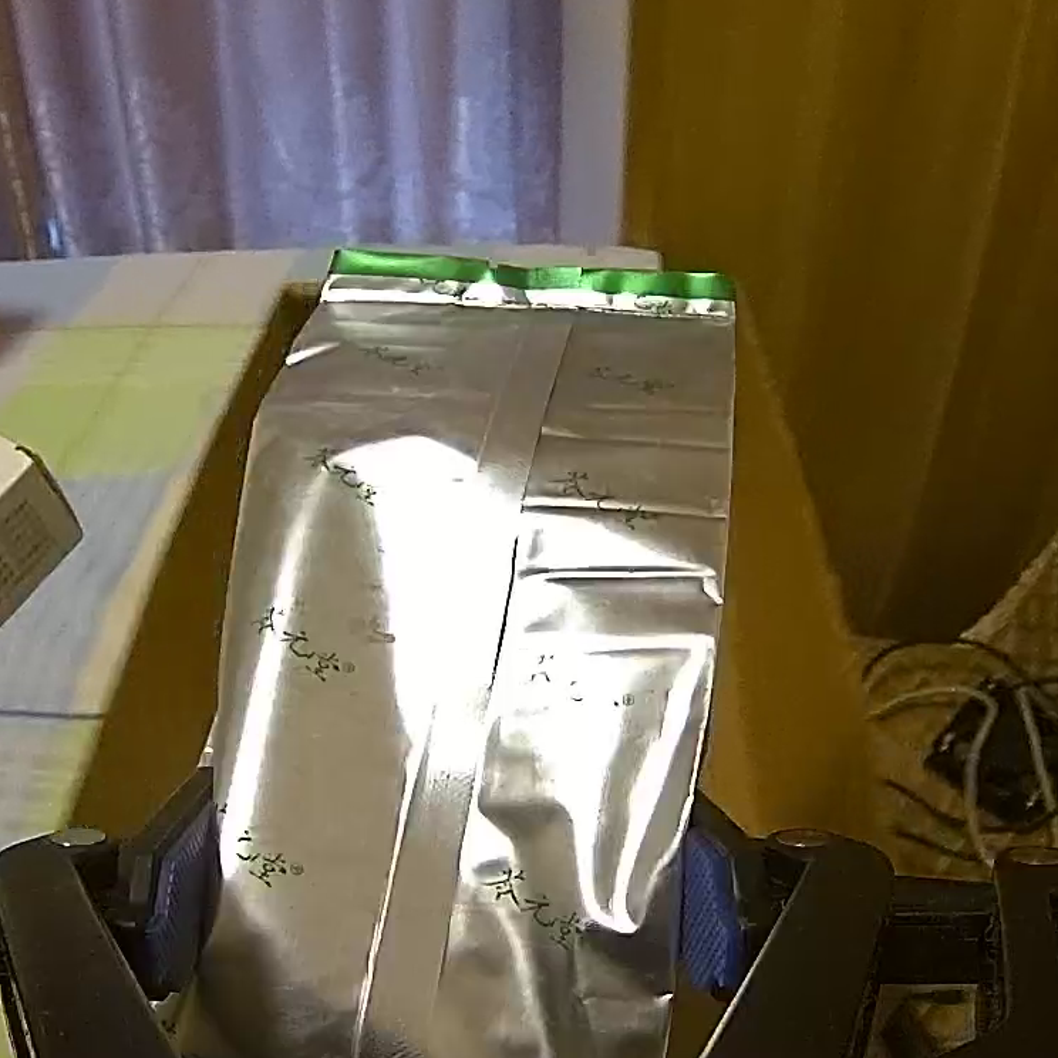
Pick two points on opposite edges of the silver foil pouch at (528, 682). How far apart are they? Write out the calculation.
Physical size: about 6.1 cm
Endpoints: (220, 652), (708, 701)
Size in the image = sqrt((708 - 220)^2 + (701 - 652)^2) = 490 px
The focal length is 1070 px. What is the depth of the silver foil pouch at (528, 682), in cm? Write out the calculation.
Distance from the camera = focal length * physical size / size in the image = 1070 * 6.1 / 490 = 13.3 cm
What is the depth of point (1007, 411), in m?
0.834
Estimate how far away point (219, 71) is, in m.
1.496
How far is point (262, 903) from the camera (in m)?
0.116
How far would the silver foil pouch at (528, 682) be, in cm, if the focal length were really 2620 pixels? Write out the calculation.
Distance from the camera = focal length * physical size / size in the image = 2620 * 6.1 / 490 = 32.6 cm
